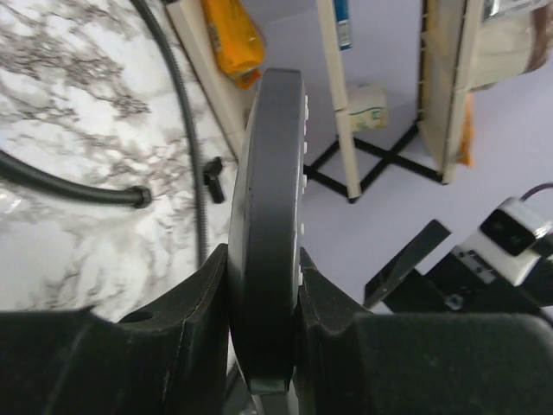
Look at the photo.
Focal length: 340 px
Compare the depth of pixel x=298, y=292 and pixel x=350, y=189; which is closer to the camera? pixel x=298, y=292
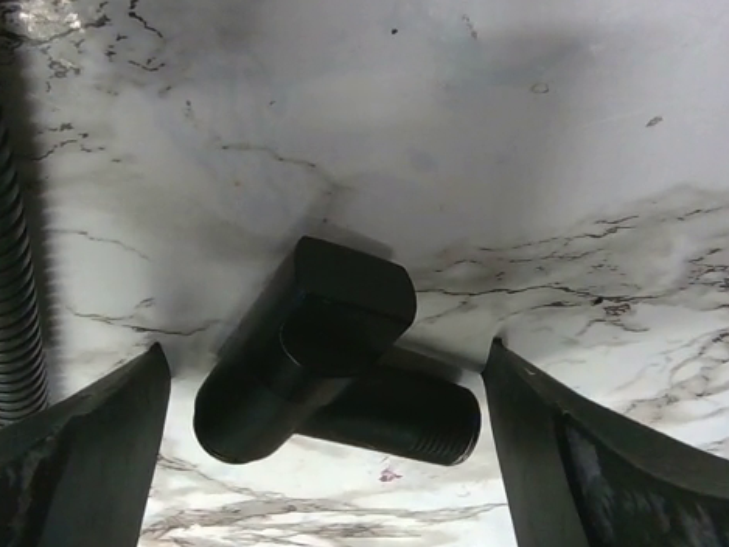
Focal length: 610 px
Compare the depth of pixel x=114, y=510 and pixel x=196, y=456; which is closer to the camera? pixel x=114, y=510
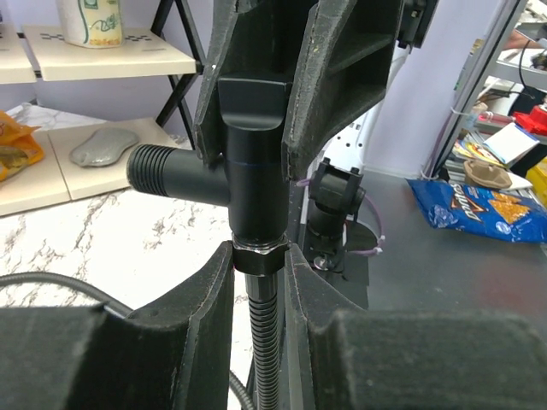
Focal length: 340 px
Compare the depth of pixel x=324, y=175 and pixel x=456, y=233; which is closer to the camera? pixel x=324, y=175
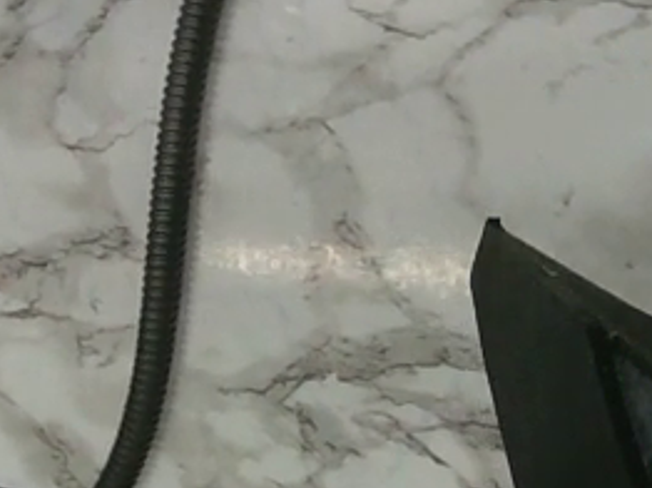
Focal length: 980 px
Compare the depth of pixel x=613, y=26 and pixel x=267, y=382; which is closer to the camera? pixel x=613, y=26
